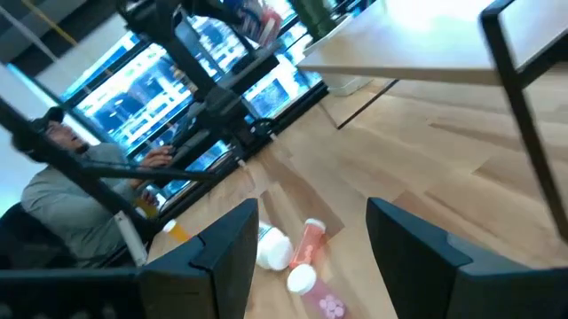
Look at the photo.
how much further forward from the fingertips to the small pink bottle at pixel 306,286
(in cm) 9.1 centimeters.
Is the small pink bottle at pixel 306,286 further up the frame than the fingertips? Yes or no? No.
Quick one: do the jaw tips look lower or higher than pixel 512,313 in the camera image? Higher.
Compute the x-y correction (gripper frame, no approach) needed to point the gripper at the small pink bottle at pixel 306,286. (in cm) Right: 0.3 centimeters, down: 12.7 centimeters.
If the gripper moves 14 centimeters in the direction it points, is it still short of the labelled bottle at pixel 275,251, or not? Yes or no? Yes.
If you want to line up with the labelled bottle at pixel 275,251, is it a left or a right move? Left.
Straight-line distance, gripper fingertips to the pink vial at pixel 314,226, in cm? 25.6 centimeters.
